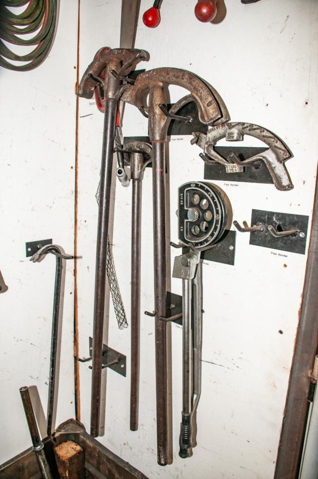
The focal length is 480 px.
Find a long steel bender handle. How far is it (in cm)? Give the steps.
Position in the image: (190, 341)
Edges: (188, 456), (191, 250)
Size in pixels = sqrt((191 - 188)^2 + (456 - 250)^2) = 206 px
Actual size: about 59.4 cm
Distance = focal length * actual size / size in pixels = 480 * 59.4 / 206 = 138.4 cm
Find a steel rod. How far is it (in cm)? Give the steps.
Position in the image: (102, 242)
Edges: (93, 434), (113, 60)
Size in pixels = sqrt((113 - 93)^2 + (434 - 60)^2) = 375 px
Actual size: about 115.0 cm
Distance = focal length * actual size / size in pixels = 480 * 115.0 / 375 = 147.2 cm
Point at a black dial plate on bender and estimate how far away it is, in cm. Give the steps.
Position in the image: (200, 214)
Edges: (199, 182), (202, 247)
Size in pixels = sqrt((202 - 199)^2 + (247 - 182)^2) = 65 px
Actual size: about 17.7 cm
Distance = focal length * actual size / size in pixels = 480 * 17.7 / 65 = 130.7 cm
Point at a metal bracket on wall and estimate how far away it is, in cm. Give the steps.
Position in the image: (277, 230)
Edges: (233, 222), (306, 236)
Size in pixels = sqrt((306 - 233)^2 + (236 - 222)^2) = 74 px
Actual size: about 19.3 cm
Distance = focal length * actual size / size in pixels = 480 * 19.3 / 74 = 125.2 cm
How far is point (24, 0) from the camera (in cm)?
143.9
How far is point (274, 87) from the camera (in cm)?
122.8
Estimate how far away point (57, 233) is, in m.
1.739
